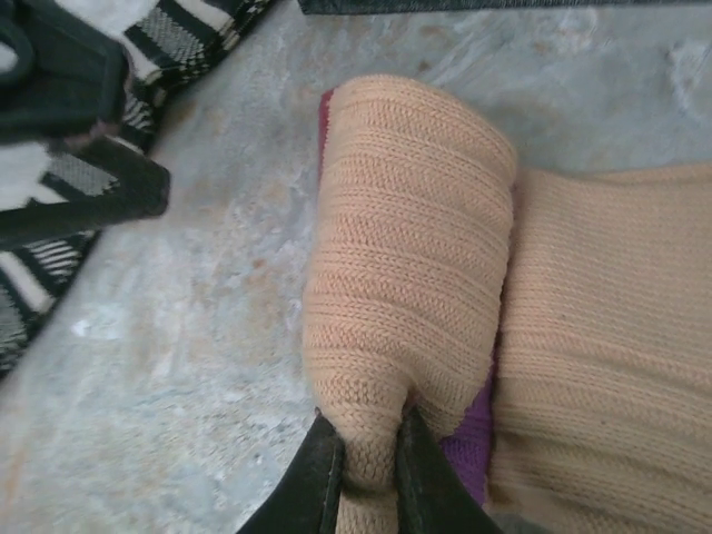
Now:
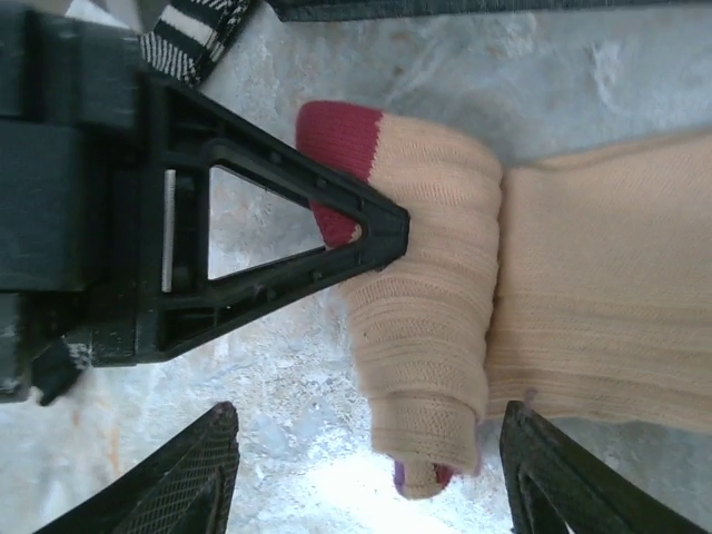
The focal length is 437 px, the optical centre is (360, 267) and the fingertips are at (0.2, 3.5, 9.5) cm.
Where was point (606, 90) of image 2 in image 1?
[687, 95]
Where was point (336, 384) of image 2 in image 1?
[289, 433]
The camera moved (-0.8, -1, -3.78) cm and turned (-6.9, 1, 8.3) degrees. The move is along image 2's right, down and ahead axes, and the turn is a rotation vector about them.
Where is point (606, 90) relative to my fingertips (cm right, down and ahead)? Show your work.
Match in image 1: (687, 95)
Lens distortion: small
Without the rotation = (687, 95) rotated by (6.9, -1, -8.3) degrees = (662, -15)
Parallax in y = -15 - 90 = -105 px
Pixels from centre = -15 - 267 = -282 px
Depth = (focal length · move down - pixels from centre · move ahead) / parallax = (437 · (-1) - (-282) · (-3.78)) / (-105) = (-437 - 1065.96) / (-105) = -1502.96 / (-105) = 14.3 cm
Right of the camera = (x - centre x) · depth / focal length = (606 - 360) · 14.3 / 437 = 8.0 cm
Down from the camera = (y - centre y) · depth / focal length = (90 - 267) · 14.3 / 437 = -5.8 cm
Offset = (right, down, depth) - fingertips = (8.0, -5.8, 14.3) - (0.2, 3.5, 9.5) = (7.8, -9.3, 4.8) cm
Between the fingers? no
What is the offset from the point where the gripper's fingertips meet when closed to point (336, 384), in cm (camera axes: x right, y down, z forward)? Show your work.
Match in image 1: (289, 433)
Lens distortion: small
Without the rotation = (289, 433) rotated by (6.9, -1, -8.3) degrees = (304, 384)
Parallax in x = 304 - 336 = -32 px
Pixels from centre = 304 - 360 = -56 px
Depth = (focal length · move right - pixels from centre · move ahead) / parallax = (437 · (-0.8) - (-56) · (-3.78)) / (-32) = (-349.6 - 211.68) / (-32) = -561.28 / (-32) = 17.5 cm
Right of the camera = (x - centre x) · depth / focal length = (336 - 360) · 17.5 / 437 = -1.0 cm
Down from the camera = (y - centre y) · depth / focal length = (384 - 267) · 17.5 / 437 = 4.7 cm
Offset = (right, down, depth) - fingertips = (-1.0, 4.7, 17.5) - (0.2, 3.5, 9.5) = (-1.2, 1.2, 8.0) cm
Between the fingers? no
